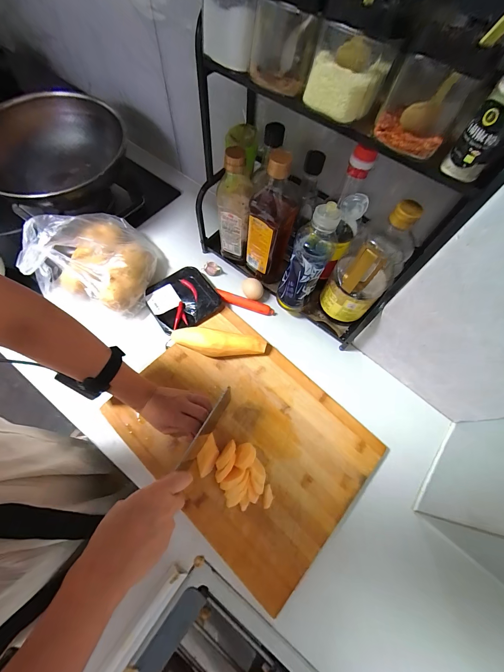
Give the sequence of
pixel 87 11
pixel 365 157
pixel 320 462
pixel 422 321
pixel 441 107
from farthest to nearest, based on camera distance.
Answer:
pixel 87 11 > pixel 320 462 > pixel 422 321 > pixel 365 157 > pixel 441 107

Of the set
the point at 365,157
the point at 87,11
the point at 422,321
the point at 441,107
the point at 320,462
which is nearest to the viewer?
the point at 441,107

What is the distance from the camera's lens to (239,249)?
0.580 m

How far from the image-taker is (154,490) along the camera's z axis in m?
0.311

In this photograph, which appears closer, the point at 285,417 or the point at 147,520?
the point at 147,520

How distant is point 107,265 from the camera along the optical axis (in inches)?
20.77

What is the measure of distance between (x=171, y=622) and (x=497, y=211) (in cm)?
64.0

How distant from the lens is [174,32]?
446 millimetres

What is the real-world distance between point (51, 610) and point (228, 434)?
0.283 metres

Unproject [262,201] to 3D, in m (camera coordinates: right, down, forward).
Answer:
(0.018, -0.237, 0.479)

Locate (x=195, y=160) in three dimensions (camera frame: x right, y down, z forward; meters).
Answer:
(-0.143, -0.441, 0.685)

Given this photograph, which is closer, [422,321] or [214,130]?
[422,321]

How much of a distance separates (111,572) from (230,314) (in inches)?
16.89

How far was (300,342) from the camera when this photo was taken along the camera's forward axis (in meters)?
0.609

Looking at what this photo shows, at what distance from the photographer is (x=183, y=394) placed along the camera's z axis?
45.6 centimetres

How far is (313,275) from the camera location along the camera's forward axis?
1.574 feet

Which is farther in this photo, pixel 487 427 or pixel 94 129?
pixel 94 129

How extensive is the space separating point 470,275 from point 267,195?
32.2 centimetres

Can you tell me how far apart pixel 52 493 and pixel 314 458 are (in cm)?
40.1

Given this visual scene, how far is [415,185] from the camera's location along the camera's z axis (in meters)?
0.442

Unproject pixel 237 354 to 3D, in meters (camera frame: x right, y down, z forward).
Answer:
(-0.028, 0.035, 0.514)

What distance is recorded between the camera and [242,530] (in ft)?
1.377

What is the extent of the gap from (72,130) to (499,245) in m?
0.832
